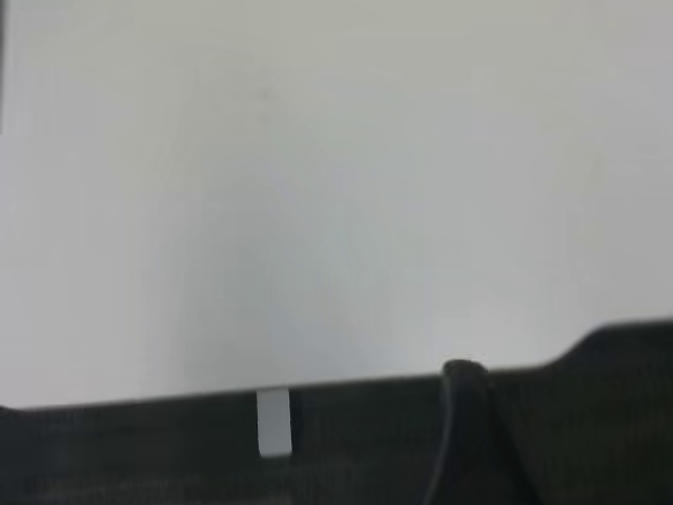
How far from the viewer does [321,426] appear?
109.2cm

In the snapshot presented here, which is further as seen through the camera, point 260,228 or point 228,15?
point 228,15

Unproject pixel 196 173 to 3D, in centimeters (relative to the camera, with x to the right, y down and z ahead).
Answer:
(-11.6, -6.9, 50.9)

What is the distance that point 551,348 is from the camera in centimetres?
46.3

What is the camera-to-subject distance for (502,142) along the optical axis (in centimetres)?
51.1

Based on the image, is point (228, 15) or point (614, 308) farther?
point (228, 15)

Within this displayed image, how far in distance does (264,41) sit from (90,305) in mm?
255

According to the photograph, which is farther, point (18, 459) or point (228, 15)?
point (18, 459)

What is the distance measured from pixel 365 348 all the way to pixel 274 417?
0.670m

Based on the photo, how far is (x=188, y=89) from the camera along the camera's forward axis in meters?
0.530

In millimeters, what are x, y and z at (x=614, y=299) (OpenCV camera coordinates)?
(197, 28, 473)

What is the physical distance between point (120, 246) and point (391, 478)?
726 millimetres

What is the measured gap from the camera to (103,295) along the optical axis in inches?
18.98

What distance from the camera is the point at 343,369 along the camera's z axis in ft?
1.515

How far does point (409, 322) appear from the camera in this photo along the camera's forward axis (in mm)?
471

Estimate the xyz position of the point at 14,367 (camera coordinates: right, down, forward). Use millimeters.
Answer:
(-236, 77, 467)

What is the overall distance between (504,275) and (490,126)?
0.403 feet

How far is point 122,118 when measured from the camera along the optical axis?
52.4cm

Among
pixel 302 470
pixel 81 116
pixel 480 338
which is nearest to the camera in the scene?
pixel 480 338

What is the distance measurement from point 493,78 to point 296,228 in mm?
204

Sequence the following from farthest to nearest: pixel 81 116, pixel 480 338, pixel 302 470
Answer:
pixel 302 470 > pixel 81 116 > pixel 480 338

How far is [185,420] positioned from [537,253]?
80.4 centimetres

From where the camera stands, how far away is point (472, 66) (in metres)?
0.531
